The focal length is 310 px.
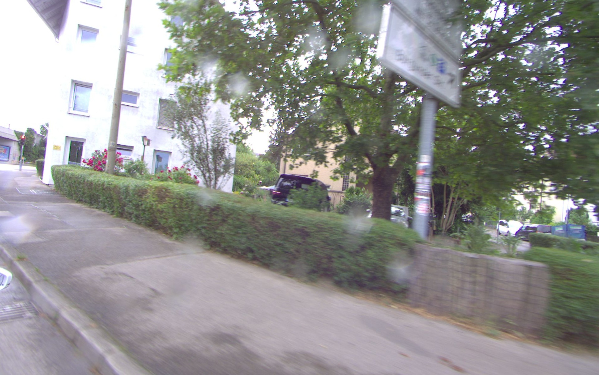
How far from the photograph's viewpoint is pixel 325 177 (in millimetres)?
28907

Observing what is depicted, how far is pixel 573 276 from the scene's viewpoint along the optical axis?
137 inches

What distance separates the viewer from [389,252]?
4149 millimetres

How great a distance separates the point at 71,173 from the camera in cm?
1049

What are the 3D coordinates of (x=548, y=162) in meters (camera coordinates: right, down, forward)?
(5.74, -0.74, 7.14)

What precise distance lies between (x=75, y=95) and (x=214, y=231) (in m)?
15.0

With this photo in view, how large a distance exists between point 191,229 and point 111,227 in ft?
6.89

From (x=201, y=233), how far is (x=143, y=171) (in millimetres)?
7005

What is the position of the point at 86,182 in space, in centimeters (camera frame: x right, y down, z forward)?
(-667, -40, 957)

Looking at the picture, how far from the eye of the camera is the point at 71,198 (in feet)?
36.5

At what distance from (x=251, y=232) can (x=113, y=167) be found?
8.14 m

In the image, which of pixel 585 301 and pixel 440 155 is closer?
pixel 585 301

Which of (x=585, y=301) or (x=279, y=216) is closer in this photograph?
(x=585, y=301)

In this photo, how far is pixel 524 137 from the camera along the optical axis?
6.92 metres

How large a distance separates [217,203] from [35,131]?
78908mm

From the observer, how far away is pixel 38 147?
65561mm

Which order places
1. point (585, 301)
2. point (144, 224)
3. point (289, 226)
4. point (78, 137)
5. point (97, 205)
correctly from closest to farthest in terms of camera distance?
point (585, 301), point (289, 226), point (144, 224), point (97, 205), point (78, 137)

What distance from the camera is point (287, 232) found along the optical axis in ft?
16.1

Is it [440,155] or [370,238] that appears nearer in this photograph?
[370,238]

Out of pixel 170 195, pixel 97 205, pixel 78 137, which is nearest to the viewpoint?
pixel 170 195

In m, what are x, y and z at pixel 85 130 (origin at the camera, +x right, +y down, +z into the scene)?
(-10.87, -3.16, 15.52)

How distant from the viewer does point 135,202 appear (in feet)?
24.7

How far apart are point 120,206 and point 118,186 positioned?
20.5 inches
